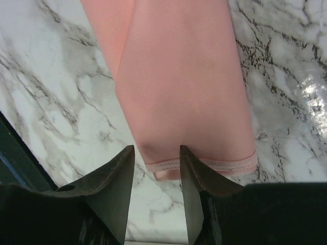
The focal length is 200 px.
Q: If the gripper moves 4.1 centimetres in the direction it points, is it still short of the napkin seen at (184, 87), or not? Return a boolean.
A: False
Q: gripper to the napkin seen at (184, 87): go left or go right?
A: Right
